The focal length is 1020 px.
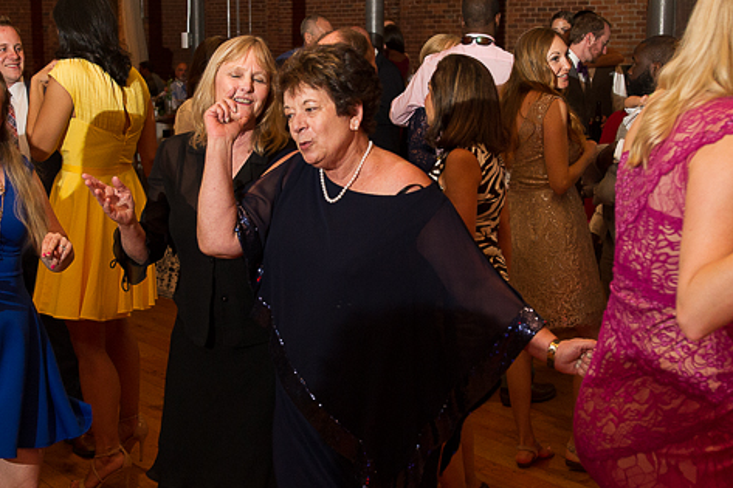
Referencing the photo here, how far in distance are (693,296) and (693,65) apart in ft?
1.28

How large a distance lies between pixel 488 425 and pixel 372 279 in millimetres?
2485

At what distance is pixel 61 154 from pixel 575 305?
6.98ft

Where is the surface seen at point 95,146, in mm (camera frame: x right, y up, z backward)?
(-987, 355, -3693)

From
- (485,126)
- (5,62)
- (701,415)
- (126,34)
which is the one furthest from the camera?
(126,34)

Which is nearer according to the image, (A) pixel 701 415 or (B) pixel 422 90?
(A) pixel 701 415

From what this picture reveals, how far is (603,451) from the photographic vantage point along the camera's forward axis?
1.75 meters

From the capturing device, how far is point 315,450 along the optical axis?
225 centimetres

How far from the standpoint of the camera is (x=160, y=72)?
18.9 metres

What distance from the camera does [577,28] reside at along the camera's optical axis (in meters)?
5.41

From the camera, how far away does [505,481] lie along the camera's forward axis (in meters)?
3.86

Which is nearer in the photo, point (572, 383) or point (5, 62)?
point (5, 62)

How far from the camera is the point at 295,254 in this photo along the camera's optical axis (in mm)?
2251

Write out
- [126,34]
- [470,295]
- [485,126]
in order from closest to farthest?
[470,295]
[485,126]
[126,34]

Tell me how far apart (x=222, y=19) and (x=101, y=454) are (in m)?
15.3

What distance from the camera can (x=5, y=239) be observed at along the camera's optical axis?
2604mm

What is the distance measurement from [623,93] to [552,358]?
5.80m

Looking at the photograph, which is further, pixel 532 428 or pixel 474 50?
pixel 474 50

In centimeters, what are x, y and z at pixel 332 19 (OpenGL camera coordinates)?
(-54, 350, -1603)

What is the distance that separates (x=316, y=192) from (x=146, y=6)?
56.4 feet

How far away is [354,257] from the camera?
85.6 inches

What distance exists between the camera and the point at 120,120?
12.2ft

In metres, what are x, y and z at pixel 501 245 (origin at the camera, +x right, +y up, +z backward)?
(0.49, -0.01, -3.77)
